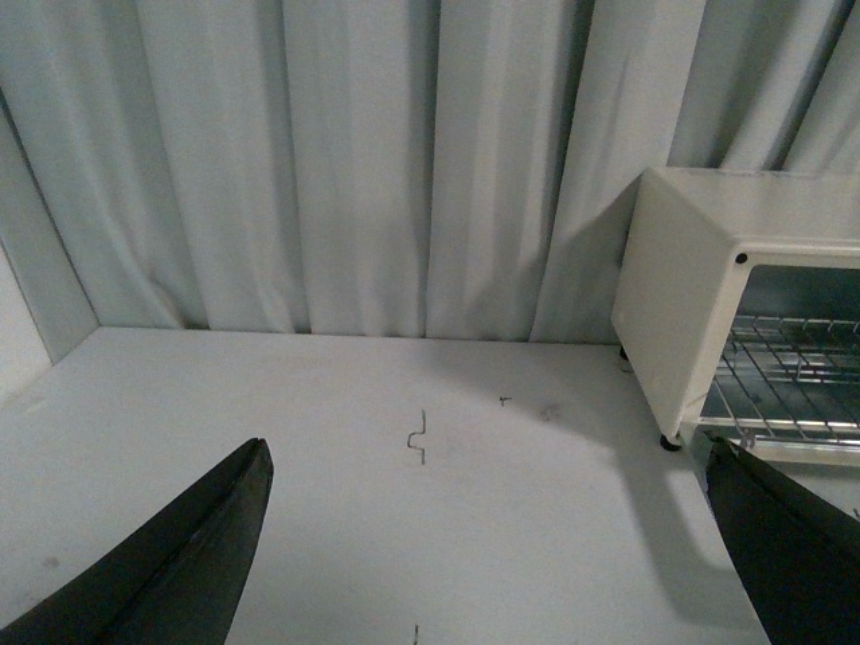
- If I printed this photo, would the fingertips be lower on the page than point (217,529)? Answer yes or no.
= no
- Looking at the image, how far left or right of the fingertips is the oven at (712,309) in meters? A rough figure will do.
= right by 0.18
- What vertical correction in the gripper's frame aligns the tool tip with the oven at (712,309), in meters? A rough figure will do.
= down by 0.10
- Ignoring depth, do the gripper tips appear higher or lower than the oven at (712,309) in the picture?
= lower
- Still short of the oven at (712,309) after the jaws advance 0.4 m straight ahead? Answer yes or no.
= no
